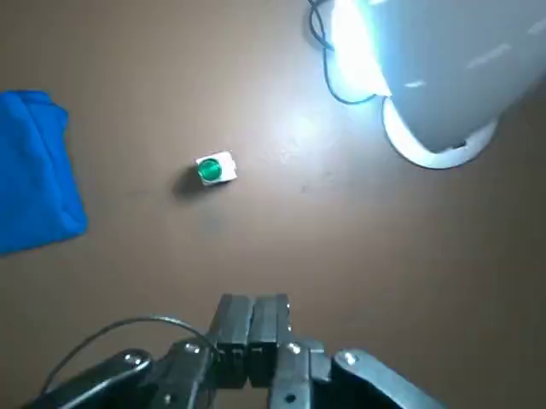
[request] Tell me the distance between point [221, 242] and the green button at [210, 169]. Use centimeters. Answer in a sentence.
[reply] As the crow flies, point [221, 242] to the green button at [210, 169] is 12.3 cm.
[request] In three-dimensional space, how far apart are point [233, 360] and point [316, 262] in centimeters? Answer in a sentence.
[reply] In the real scene, point [233, 360] and point [316, 262] are separated by 32.8 cm, point to point.
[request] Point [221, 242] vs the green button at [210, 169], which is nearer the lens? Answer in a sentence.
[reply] In the depth comparison of point [221, 242] and the green button at [210, 169], the closer one is the green button at [210, 169].
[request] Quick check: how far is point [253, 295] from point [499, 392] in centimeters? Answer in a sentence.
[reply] Taking depth into account, point [253, 295] and point [499, 392] are 37.0 cm apart.
